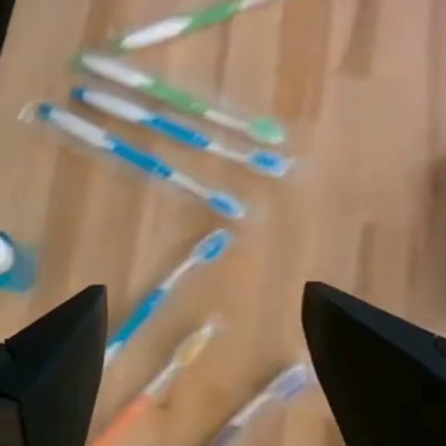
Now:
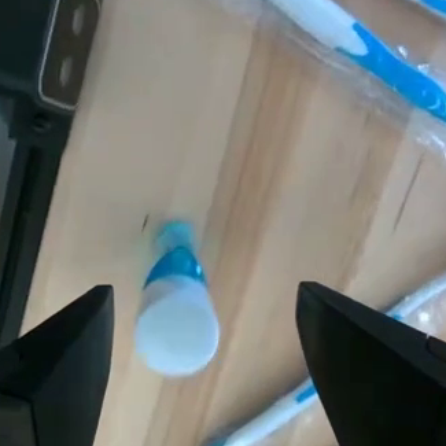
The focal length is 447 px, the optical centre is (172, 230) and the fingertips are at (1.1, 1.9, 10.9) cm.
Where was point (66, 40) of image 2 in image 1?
out of view
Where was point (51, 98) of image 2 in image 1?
out of view
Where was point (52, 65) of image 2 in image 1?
out of view
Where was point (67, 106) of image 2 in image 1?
out of view
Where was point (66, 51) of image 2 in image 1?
out of view
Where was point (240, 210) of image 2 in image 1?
[60, 236]
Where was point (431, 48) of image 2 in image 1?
[152, 144]
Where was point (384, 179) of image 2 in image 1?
[142, 211]
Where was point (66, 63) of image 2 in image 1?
out of view
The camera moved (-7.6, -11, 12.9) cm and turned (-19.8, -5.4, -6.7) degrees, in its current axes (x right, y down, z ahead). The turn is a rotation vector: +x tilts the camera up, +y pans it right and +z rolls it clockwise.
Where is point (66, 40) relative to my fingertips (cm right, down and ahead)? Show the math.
Match in image 1: out of view, so can't triangulate
Depth ≈ 14.3 cm
Right of the camera = (x - centre x) · depth / focal length = (66 - 172) · 14.3 / 447 = -3.4 cm
Down from the camera = (y - centre y) · depth / focal length = (40 - 230) · 14.3 / 447 = -6.1 cm
From the fingertips = (right, down, depth) - fingertips = (-3.4, -6.1, 14.3) - (1.1, 1.9, 10.9) = (-4.5, -8.0, 3.4) cm
Is that point where the fingertips would close? no
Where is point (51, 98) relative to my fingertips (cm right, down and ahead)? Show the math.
Match in image 1: out of view, so can't triangulate
Depth ≈ 14.4 cm
Right of the camera = (x - centre x) · depth / focal length = (51 - 172) · 14.4 / 447 = -3.9 cm
Down from the camera = (y - centre y) · depth / focal length = (98 - 230) · 14.4 / 447 = -4.3 cm
From the fingertips = (right, down, depth) - fingertips = (-3.9, -4.3, 14.4) - (1.1, 1.9, 10.9) = (-5.0, -6.2, 3.5) cm
Is that point where the fingertips would close? no
